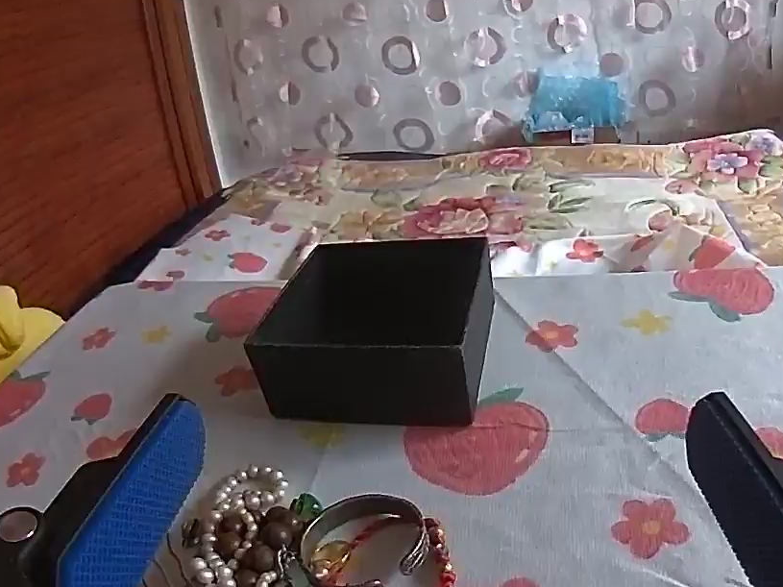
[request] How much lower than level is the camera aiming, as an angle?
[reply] 30°
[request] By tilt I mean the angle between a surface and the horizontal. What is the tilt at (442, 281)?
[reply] 74°
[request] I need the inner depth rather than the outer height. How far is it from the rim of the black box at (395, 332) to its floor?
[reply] 2.2 inches
